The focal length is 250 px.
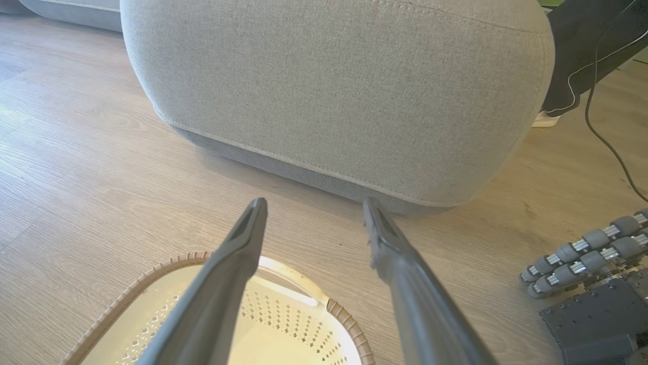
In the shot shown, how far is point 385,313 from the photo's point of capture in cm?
36.0

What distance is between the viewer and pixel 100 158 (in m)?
0.523

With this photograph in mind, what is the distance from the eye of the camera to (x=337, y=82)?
0.272 meters

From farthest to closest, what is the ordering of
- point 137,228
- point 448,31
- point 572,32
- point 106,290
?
point 572,32
point 137,228
point 106,290
point 448,31

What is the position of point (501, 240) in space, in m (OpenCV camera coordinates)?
(0.333, 0.121, 0.452)

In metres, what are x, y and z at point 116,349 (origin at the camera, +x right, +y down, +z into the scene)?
(-0.186, 0.158, 0.214)

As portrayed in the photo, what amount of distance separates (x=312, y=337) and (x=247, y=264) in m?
0.245

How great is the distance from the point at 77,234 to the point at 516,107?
2.164 feet

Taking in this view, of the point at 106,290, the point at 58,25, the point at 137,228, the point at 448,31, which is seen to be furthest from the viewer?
the point at 58,25

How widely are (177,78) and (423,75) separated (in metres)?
0.323

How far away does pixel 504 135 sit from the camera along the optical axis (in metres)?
0.266

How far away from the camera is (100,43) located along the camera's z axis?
88.1 cm

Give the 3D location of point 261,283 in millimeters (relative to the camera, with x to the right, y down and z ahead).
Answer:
(-59, 106, 243)

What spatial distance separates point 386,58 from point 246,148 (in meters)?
0.251

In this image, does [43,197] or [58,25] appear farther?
[58,25]

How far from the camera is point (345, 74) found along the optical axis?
26.4cm

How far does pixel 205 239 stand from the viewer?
42.1 cm

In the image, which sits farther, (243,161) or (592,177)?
(592,177)

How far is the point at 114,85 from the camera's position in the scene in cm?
71.1

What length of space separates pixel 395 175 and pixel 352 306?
0.203 meters

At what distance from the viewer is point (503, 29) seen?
0.734 ft

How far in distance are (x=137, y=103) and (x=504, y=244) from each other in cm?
91.6

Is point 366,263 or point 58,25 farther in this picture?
point 58,25
